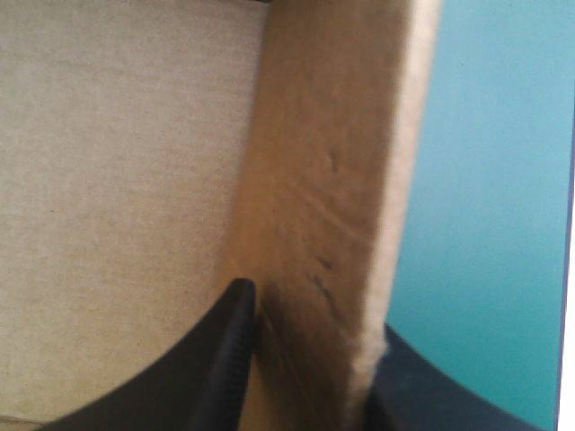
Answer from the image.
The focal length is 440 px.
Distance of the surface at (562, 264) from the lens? Maybe 0.192 meters.
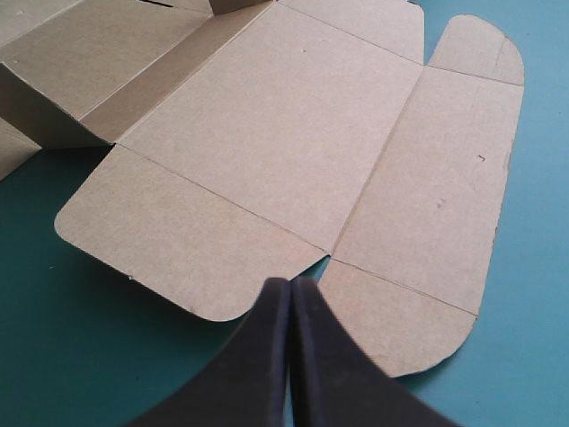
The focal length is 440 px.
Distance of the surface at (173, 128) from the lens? Maybe 0.352 meters.
